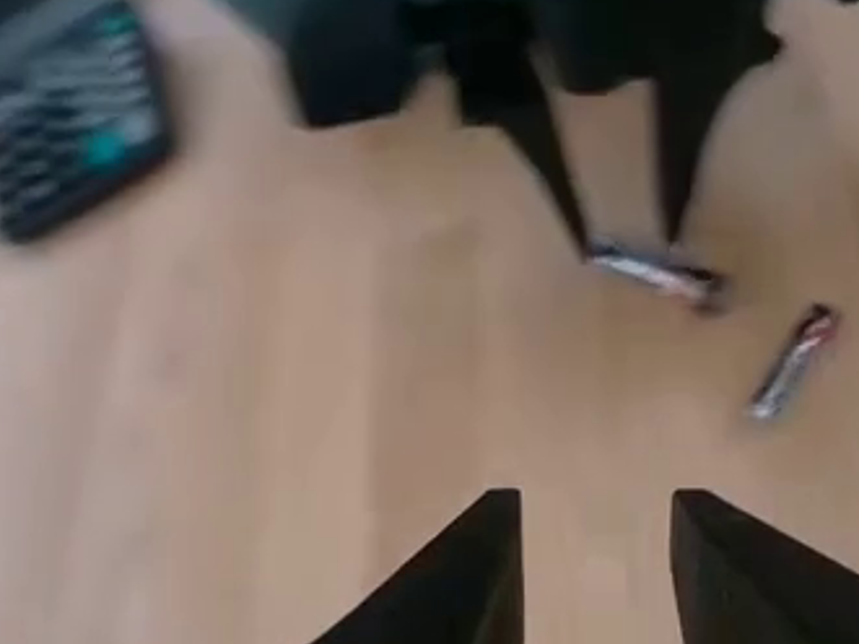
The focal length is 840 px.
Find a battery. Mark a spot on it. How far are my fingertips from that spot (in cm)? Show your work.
Where the fingertips would meet: at (609, 532), depth: about 11.0 cm
Battery: at (816, 333), depth: about 27.4 cm
Forward = object depth - fingertip depth = 27.4 - 11.0 = 16.4 cm
Right of the fingertips: about 8.3 cm
Down from the fingertips: about -3.6 cm
Straight-line distance = sqrt(forward^2 + right^2 + down^2) = sqrt(16.4^2 + 8.3^2 + (-3.6)^2) = 18.7 cm
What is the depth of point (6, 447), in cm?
39.3
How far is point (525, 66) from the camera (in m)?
0.242
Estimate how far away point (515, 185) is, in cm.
34.9
